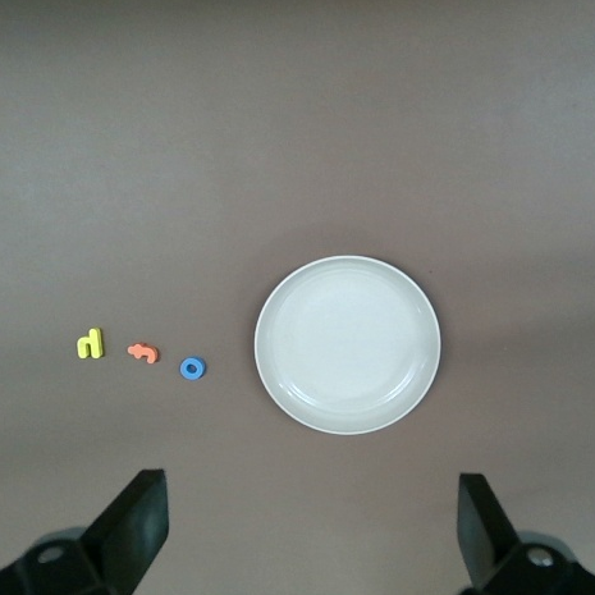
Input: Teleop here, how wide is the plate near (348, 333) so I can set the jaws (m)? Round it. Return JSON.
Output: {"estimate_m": 0.20}
